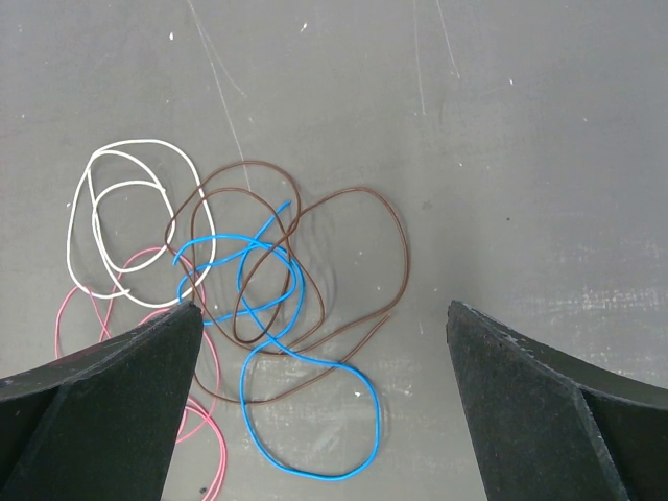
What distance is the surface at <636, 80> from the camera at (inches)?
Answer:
~8.1 in
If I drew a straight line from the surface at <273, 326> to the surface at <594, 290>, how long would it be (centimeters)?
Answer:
~18.1 cm
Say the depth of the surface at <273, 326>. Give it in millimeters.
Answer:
~262 mm
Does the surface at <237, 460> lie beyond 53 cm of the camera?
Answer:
no
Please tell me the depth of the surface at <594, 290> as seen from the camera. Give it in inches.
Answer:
~8.0 in
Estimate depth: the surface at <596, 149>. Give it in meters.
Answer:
~0.208 m
